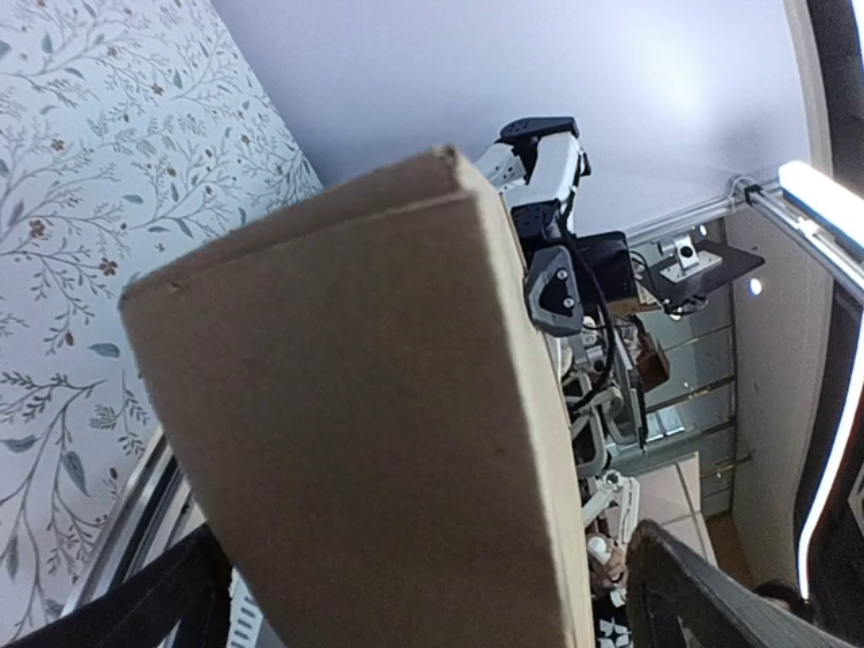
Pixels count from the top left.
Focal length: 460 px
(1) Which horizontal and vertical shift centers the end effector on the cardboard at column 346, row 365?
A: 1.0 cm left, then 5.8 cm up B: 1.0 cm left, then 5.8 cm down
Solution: A
